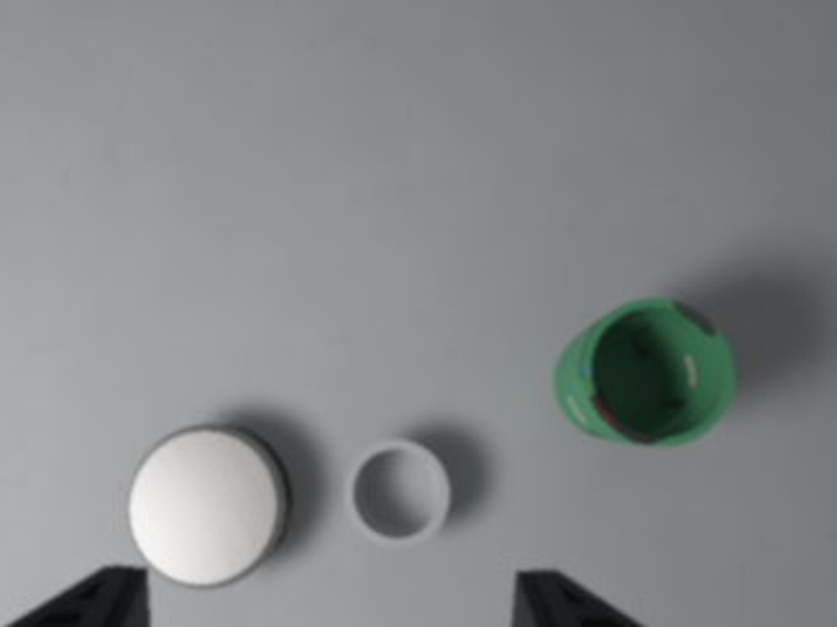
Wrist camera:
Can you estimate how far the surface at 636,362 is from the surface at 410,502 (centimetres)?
roughly 14.6 centimeters
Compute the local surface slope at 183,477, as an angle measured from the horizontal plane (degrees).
roughly 0 deg
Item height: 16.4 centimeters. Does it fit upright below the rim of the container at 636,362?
no
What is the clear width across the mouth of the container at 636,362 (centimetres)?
roughly 5.8 centimeters
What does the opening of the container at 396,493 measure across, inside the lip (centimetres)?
roughly 4.5 centimeters
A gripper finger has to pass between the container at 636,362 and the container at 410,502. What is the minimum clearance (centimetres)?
roughly 7.2 centimeters
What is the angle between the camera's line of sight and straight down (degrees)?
roughly 9 deg
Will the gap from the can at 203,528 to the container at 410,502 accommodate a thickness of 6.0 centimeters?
no
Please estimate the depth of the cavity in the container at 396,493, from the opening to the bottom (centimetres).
roughly 2.9 centimeters
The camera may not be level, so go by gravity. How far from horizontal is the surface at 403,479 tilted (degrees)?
roughly 0 deg
